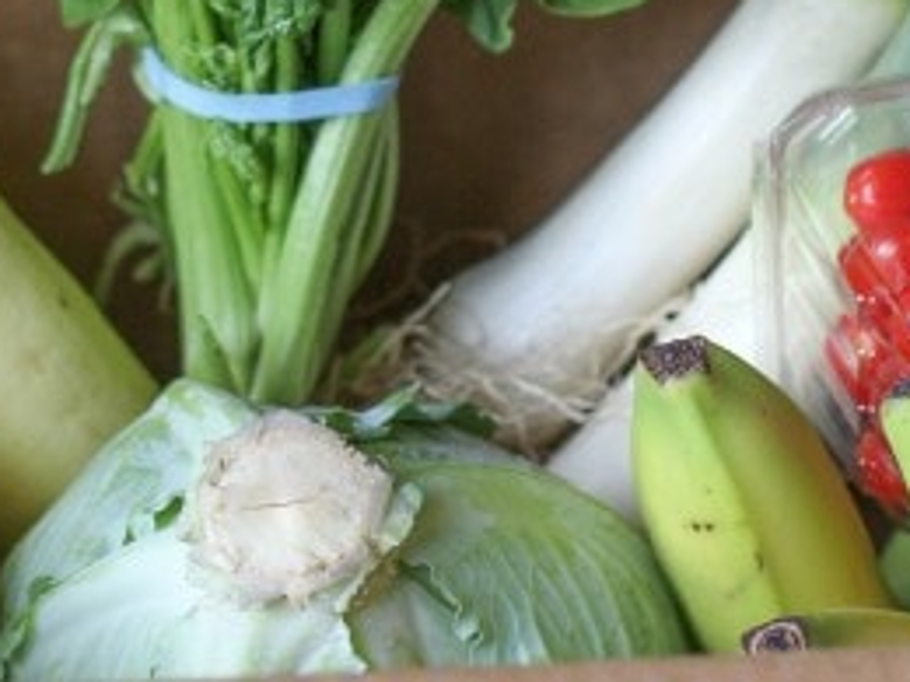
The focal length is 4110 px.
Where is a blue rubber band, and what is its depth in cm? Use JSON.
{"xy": [264, 99], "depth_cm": 97.1}
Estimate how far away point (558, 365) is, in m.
1.028
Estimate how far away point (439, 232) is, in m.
1.093
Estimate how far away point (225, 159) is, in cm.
98.3
